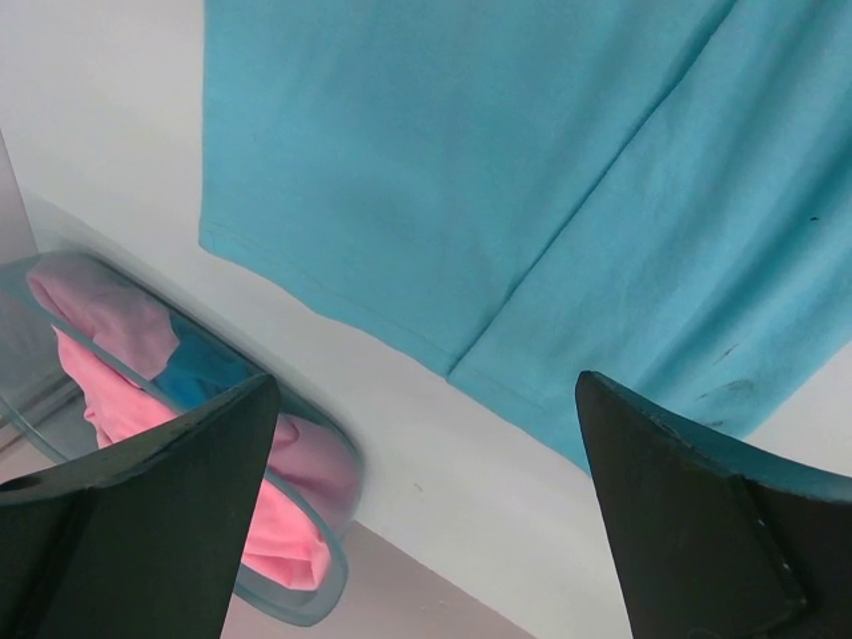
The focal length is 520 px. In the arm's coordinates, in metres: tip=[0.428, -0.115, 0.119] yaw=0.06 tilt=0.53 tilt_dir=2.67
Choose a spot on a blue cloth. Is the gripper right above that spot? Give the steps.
Blue cloth: at (534, 192)
Spot straight below the gripper: (533, 241)
Gap right in the picture: about -0.002 m
Gap up in the picture: about 0.022 m
Picture right, in the arm's axes = (cos(yaw), sin(yaw)) = (cos(0.06), sin(0.06)) = (0.998, 0.060)
Picture up, in the arm's axes = (-sin(yaw), cos(yaw)) = (-0.060, 0.998)
Move = gap right * picture right + gap up * picture up = -0.002 * (0.998, 0.060) + 0.022 * (-0.060, 0.998) = (-0.003, 0.022) m
Goal = tip + move = (0.428, -0.115) + (-0.003, 0.022) = (0.425, -0.093) m
Length of the move = sqrt((-0.003)^2 + 0.022^2) = 0.022 m
Lined up (within 0.02 m)? 0.022 >= 0.02, so no
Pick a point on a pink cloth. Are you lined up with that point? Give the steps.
Pink cloth: at (285, 546)
Spot straight below the gripper: (533, 241)
Gap right in the picture: about -0.149 m
Gap up in the picture: about -0.266 m
Picture right, in the arm's axes = (cos(yaw), sin(yaw)) = (cos(0.06), sin(0.06)) = (0.998, 0.060)
Picture up, in the arm's axes = (-sin(yaw), cos(yaw)) = (-0.060, 0.998)
Move = gap right * picture right + gap up * picture up = -0.149 * (0.998, 0.060) + (-0.266) * (-0.060, 0.998) = (-0.133, -0.274) m
Goal = tip + move = (0.428, -0.115) + (-0.133, -0.274) = (0.295, -0.389) m
Length of the move = sqrt((-0.133)^2 + (-0.274)^2) = 0.305 m
Lined up (within 0.02 m)? 0.305 >= 0.02, so no
